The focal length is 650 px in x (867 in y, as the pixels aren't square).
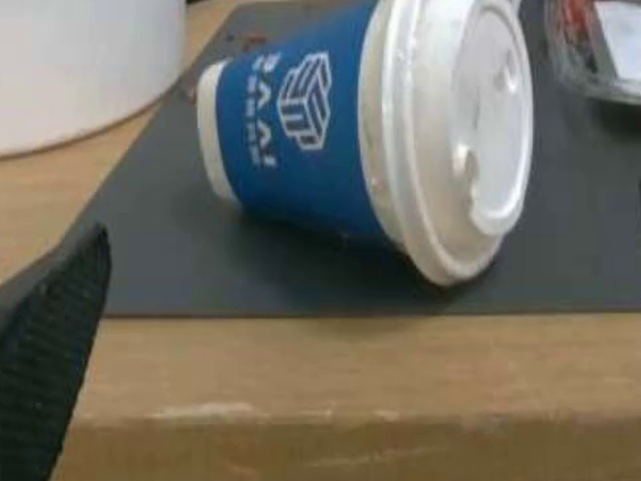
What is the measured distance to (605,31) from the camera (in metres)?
0.37

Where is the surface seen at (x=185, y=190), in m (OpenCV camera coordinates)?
(-0.068, -0.019, 0.325)

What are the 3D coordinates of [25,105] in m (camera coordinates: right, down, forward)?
(-0.171, -0.059, 0.366)

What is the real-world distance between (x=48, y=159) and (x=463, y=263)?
10.30 inches

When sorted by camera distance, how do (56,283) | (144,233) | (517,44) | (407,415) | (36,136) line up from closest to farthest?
(56,283) < (407,415) < (517,44) < (144,233) < (36,136)

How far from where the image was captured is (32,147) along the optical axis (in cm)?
38.1

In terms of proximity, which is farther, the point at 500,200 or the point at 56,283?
the point at 500,200

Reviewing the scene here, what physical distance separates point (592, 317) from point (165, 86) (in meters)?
0.31

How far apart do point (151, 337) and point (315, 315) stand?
0.06 meters

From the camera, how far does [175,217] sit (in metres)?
0.30

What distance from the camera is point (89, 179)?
0.35 metres

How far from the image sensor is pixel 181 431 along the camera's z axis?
21.0 cm

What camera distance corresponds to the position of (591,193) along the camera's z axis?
0.926 feet

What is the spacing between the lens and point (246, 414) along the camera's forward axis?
20.8cm

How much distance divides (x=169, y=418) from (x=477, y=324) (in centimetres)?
10.6

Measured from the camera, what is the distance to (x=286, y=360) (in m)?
0.23

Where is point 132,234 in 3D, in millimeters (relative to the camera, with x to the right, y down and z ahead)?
(-87, -2, 298)

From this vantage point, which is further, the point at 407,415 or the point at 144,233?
the point at 144,233

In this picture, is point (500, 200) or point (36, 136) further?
point (36, 136)

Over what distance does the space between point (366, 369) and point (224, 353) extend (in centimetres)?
5.1

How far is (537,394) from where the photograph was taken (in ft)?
0.66

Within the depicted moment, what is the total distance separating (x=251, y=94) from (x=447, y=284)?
94mm

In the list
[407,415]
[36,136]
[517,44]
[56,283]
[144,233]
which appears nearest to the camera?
[56,283]
